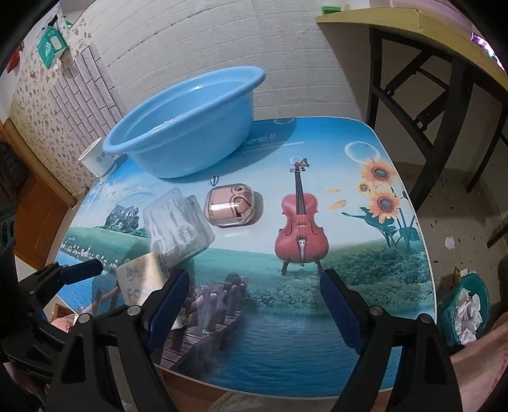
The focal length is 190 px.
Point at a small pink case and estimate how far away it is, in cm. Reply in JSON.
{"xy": [230, 206], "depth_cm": 17.1}
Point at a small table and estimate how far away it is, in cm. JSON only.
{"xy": [307, 343], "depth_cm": 11.5}
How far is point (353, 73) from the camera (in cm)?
50.0
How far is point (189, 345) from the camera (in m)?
0.128
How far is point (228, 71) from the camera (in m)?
0.280
